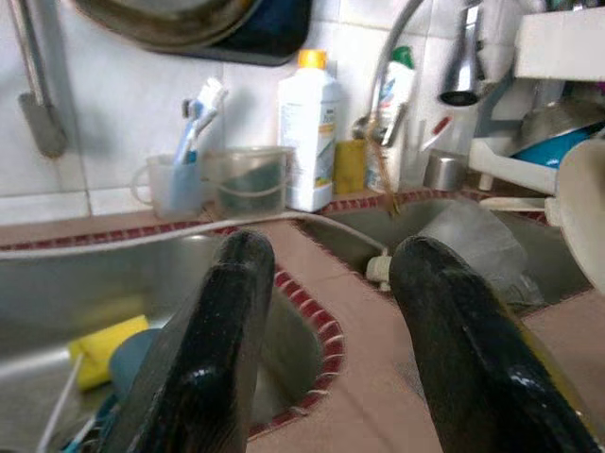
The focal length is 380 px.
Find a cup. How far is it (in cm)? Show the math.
Position in the image: (175, 183)
Opposite edges: (130, 186), (202, 186)
Size in pixels = 202 - 130 = 72 px
True size ≈ 10.3 cm
Depth = focal length × true size / size in pixels = 380 × 10.3 / 72 = 54.4 cm
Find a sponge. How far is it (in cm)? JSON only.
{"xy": [97, 346], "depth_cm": 45.9}
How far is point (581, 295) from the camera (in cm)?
39.6
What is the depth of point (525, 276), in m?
0.644
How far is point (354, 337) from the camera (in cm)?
31.4
